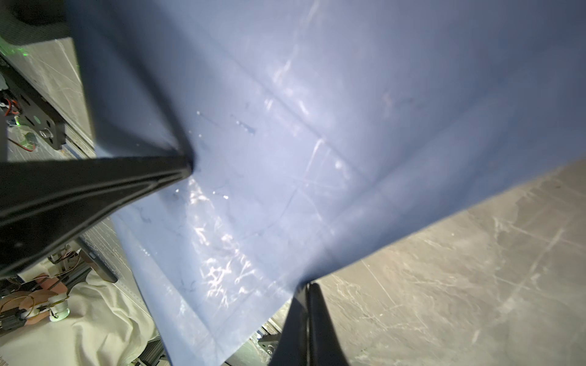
### Which is the closer of the two, the point at <236, 206> or the point at <416, 326>? Use a full sentence.
Between the point at <416, 326> and the point at <236, 206>, the nearer to the camera turns out to be the point at <236, 206>.

### Work out whether the point at <102, 33> or the point at <415, 339> is the more distant one. Use a full sentence.
When the point at <102, 33> and the point at <415, 339> are compared by camera distance, the farther is the point at <415, 339>.

### Judging from the image, how far is the point at <415, 339> from the point at <416, 326>? Use a full sentence.
A string stretched from the point at <415, 339> to the point at <416, 326> would measure 2.2 centimeters.

### So how far away from us is the point at <222, 73> in this picture? Use a full sentence.
The point at <222, 73> appears at a camera distance of 5.5 centimeters.

### Tell me the distance from the camera to the point at <483, 208>. Tell me briefly.
The point at <483, 208> is at a depth of 12.3 centimeters.

### How long would a straight line from the point at <236, 206> to the point at <102, 33> be? Use a full sentence.
A straight line from the point at <236, 206> to the point at <102, 33> would be 7.1 centimeters long.

### What is the direct line distance between the point at <222, 73> and the point at <404, 249>? Use a full sentence.
The vector from the point at <222, 73> to the point at <404, 249> has a length of 16.5 centimeters.

